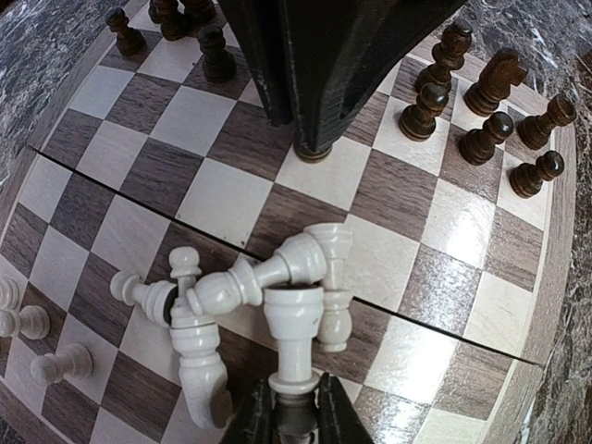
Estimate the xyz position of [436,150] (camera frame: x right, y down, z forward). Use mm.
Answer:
(63, -31, 124)

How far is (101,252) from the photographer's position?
0.117 metres

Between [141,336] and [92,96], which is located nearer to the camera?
[141,336]

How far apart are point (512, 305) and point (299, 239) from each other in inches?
3.81

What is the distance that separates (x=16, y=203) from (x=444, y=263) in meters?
0.205

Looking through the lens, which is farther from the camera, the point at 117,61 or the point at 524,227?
the point at 117,61

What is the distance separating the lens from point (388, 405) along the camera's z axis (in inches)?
4.01

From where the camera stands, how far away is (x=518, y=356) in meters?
0.103

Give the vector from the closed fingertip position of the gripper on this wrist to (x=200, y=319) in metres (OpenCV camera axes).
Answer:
(-0.031, -0.023, 0.004)

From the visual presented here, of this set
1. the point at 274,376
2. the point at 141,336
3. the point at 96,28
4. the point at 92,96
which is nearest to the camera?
the point at 274,376

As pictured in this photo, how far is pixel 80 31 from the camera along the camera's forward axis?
7.19 inches

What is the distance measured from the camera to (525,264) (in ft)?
0.365

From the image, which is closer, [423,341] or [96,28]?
[423,341]

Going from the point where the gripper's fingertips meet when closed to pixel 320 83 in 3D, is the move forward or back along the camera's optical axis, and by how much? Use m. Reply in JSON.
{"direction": "back", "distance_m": 0.027}

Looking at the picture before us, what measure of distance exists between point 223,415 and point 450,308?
0.303ft

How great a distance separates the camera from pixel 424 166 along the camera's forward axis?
0.122 meters

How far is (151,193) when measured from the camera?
12.2 centimetres

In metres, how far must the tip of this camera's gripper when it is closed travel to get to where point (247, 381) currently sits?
0.022

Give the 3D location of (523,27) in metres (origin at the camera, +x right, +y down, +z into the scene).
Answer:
(0.192, -0.160, 0.175)

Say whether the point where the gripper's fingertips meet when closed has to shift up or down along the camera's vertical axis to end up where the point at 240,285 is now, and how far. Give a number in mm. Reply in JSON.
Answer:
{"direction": "up", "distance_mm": 36}

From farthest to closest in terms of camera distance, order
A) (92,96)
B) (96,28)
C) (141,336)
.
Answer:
(96,28) → (92,96) → (141,336)

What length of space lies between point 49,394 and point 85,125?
132mm

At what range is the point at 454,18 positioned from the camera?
0.570ft

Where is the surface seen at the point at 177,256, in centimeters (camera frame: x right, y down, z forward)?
(-3.8, 1.1, 10.4)

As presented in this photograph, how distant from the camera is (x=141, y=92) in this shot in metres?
0.134

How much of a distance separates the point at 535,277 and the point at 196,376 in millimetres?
142

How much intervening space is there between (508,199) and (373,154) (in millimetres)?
66
